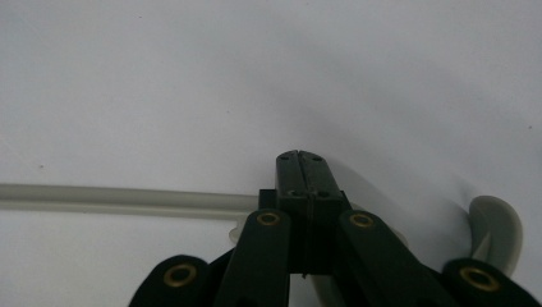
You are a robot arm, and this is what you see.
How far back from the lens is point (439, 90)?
~13.2 centimetres.

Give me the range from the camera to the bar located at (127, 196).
~12.2 centimetres.

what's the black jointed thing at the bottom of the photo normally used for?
it's a gripper, used for grabbing and holding things.

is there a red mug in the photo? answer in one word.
no

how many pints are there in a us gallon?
there are 8 pints in a us gallon.

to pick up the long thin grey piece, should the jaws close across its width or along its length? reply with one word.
width

